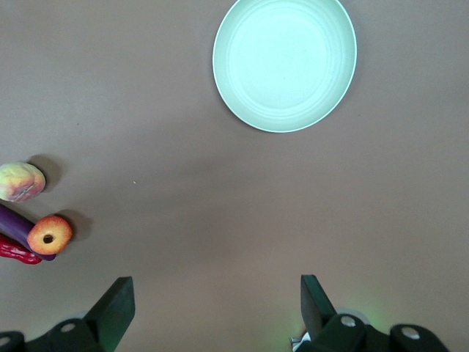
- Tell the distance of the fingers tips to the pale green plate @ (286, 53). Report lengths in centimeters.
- Approximately 40.3cm.
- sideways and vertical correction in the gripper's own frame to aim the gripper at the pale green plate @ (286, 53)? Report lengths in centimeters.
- 9.5cm right / 22.5cm up.
